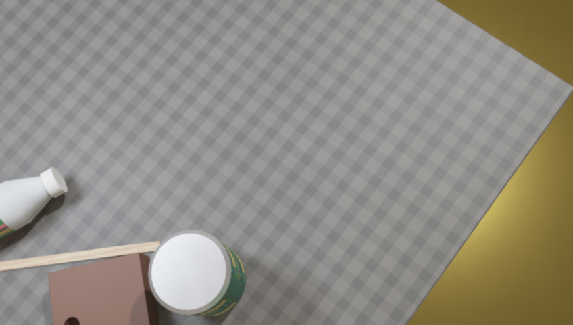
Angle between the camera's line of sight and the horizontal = 75 deg
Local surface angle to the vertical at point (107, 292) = 90 deg
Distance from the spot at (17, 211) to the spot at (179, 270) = 21 cm
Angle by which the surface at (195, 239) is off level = 0 deg
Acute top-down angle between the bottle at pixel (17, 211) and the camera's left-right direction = 29 deg
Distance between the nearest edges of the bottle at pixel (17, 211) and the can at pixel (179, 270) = 14 cm
